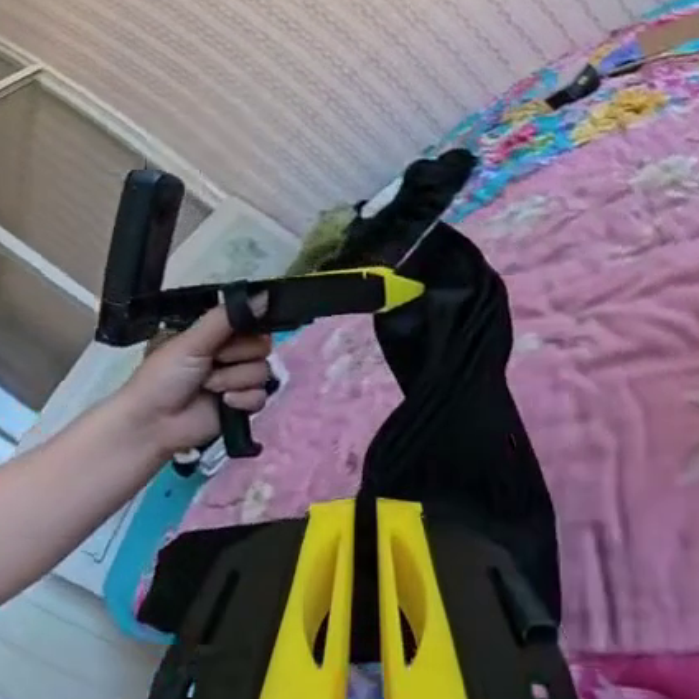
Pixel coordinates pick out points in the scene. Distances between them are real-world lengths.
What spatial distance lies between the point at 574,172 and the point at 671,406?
516mm

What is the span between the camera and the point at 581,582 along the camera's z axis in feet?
0.875

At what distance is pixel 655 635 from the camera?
210 mm

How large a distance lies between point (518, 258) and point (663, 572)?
0.492 m

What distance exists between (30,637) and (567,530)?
5.349 ft

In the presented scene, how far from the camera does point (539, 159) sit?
83.5 cm

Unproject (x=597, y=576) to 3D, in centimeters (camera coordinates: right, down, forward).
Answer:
(17.4, 14.5, 26.2)

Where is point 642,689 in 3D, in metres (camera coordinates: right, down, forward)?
(0.191, 0.199, 0.198)

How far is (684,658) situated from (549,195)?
667mm

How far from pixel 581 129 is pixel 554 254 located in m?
0.410

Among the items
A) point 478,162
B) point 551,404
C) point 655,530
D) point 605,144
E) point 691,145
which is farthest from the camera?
point 478,162

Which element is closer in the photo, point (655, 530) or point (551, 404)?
point (655, 530)

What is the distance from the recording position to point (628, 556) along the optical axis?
25.3 centimetres

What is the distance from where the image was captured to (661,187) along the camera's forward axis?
49.8 cm

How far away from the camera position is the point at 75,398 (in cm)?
138.1

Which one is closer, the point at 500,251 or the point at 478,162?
the point at 500,251

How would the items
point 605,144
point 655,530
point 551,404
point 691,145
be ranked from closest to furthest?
point 655,530 → point 551,404 → point 691,145 → point 605,144

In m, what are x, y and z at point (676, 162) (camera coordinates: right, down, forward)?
(0.408, -0.276, 0.508)

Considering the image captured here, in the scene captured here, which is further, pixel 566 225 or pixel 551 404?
pixel 566 225

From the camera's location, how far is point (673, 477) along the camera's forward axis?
0.265m

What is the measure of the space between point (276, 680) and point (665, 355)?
0.397m

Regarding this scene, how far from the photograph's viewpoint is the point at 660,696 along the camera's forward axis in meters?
0.187

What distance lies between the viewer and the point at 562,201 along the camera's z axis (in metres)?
0.648
